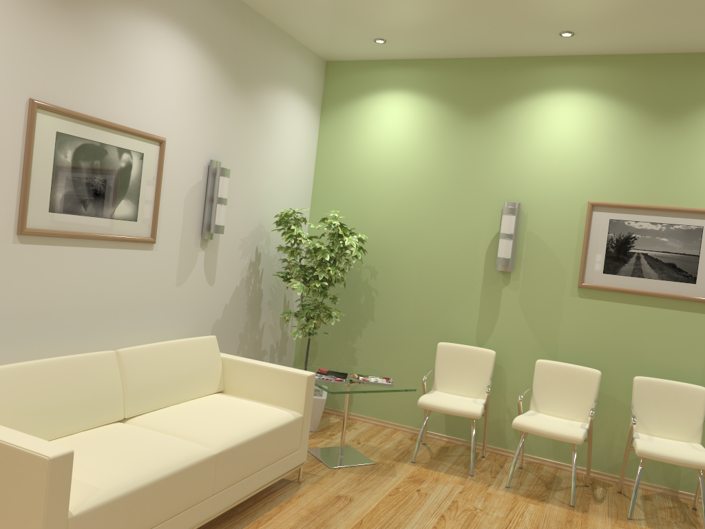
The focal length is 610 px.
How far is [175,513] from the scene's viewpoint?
2.89 meters

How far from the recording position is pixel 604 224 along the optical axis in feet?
15.9

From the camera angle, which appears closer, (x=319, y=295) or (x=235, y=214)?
(x=235, y=214)

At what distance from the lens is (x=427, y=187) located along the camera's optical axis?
215 inches

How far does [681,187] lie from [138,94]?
395 cm

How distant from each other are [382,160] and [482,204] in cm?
103

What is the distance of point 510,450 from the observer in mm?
5127

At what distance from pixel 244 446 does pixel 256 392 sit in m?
0.80

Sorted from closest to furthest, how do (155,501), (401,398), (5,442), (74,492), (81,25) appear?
(5,442) < (74,492) < (155,501) < (81,25) < (401,398)

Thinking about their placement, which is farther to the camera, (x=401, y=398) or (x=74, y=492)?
(x=401, y=398)

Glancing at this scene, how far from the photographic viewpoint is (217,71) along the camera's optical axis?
443 centimetres

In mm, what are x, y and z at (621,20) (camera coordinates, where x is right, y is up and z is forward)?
(1840, 1671, 4180)

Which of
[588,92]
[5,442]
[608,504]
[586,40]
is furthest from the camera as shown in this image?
[588,92]

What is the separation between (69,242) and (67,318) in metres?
0.44

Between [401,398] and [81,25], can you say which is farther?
[401,398]

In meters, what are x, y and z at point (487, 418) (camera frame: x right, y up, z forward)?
(1.08, -1.23, 4.86)

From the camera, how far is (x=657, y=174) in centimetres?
471

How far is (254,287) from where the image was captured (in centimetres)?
520

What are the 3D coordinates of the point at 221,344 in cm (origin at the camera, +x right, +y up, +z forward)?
(-104, -64, 486)

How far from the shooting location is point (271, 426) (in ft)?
12.0

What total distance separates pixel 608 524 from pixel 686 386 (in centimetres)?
123

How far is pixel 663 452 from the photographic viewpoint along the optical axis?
401 centimetres

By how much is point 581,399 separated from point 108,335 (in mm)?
3422
